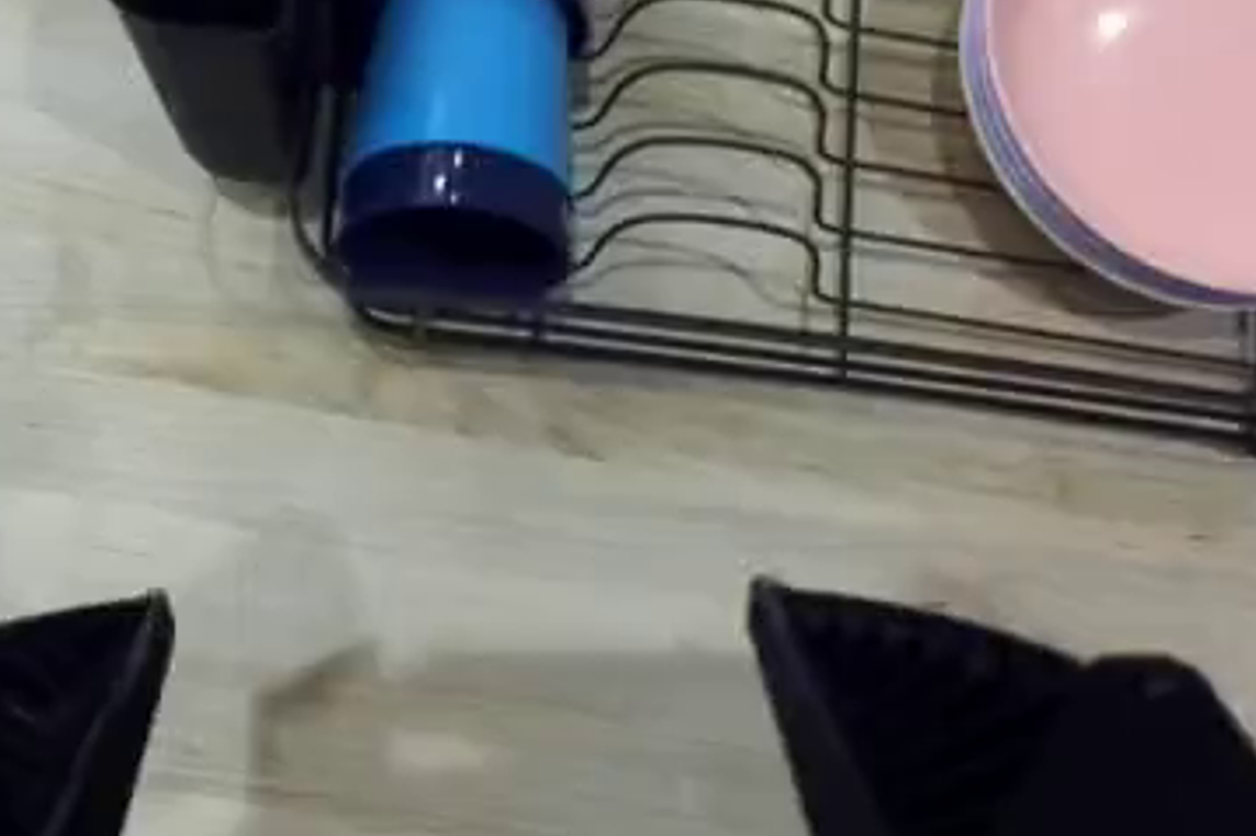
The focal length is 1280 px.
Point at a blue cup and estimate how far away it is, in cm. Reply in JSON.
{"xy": [453, 169], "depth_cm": 37.2}
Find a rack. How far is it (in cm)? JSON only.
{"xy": [813, 253], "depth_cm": 47.7}
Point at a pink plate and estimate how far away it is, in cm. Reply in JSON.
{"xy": [1233, 57], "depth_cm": 46.6}
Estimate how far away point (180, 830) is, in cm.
42.4
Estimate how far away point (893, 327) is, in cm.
47.5
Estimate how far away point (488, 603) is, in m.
0.445
